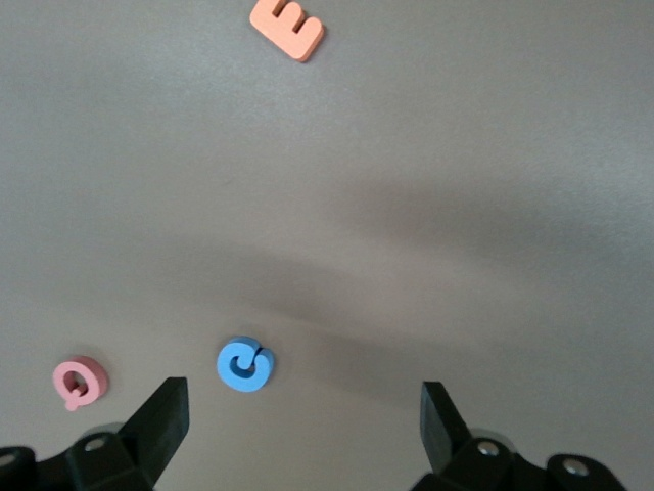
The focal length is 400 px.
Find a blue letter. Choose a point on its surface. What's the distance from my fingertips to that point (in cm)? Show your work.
Where the fingertips would meet: pixel (305, 399), depth ≈ 16.4 cm
Blue letter: pixel (246, 364), depth ≈ 23.0 cm
Ahead = object depth - fingertip depth = 23.0 - 16.4 = 6.6 cm
Right of the fingertips ≈ -3.8 cm
Down from the fingertips ≈ 0.5 cm
Total distance = √(ahead² + right² + down²) = √(6.6² + (-3.8)² + 0.5²) = 7.6 cm
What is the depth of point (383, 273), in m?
0.212
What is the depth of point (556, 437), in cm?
22.1
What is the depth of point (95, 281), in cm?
24.1
